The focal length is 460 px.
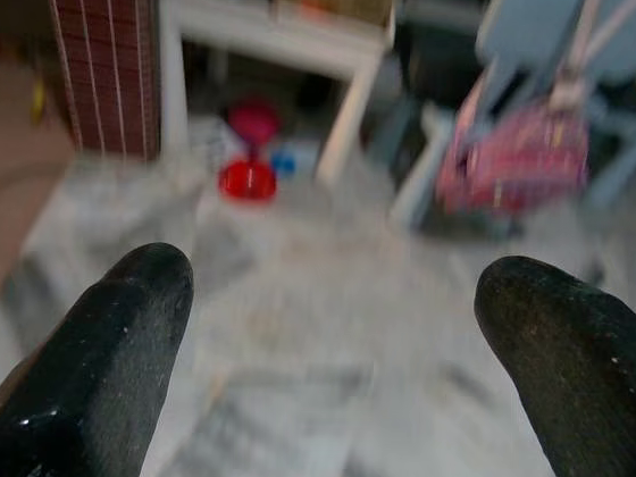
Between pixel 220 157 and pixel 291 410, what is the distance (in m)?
0.660

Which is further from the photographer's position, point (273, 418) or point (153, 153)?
point (153, 153)

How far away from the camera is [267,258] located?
39.47 inches

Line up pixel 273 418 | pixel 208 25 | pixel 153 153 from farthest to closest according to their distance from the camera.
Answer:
pixel 153 153 > pixel 208 25 > pixel 273 418

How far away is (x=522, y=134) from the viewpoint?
85.0cm

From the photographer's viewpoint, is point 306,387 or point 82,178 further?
point 82,178

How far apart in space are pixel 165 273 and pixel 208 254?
2.991ft

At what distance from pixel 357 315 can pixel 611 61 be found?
2.226ft

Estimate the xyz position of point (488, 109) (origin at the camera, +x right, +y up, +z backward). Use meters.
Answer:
(0.344, 0.259, -0.938)

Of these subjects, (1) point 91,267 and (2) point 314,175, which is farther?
(2) point 314,175

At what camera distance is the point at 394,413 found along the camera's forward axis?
84.9 centimetres

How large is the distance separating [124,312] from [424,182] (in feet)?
3.388

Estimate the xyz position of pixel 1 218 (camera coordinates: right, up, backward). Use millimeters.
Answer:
(-636, 40, -920)

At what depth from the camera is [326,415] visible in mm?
820

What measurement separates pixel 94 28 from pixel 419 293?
0.850 meters

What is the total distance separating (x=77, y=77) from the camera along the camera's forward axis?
0.943 m

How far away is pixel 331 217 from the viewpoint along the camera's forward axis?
1130 millimetres

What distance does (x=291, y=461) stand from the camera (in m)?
0.758

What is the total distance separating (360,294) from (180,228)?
1.356ft

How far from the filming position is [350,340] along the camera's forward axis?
0.919 m

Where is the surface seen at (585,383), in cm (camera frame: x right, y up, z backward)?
(3.9, -2.1, -7.0)

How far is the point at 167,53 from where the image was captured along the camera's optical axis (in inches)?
38.44

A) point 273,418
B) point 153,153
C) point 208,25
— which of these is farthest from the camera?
point 153,153
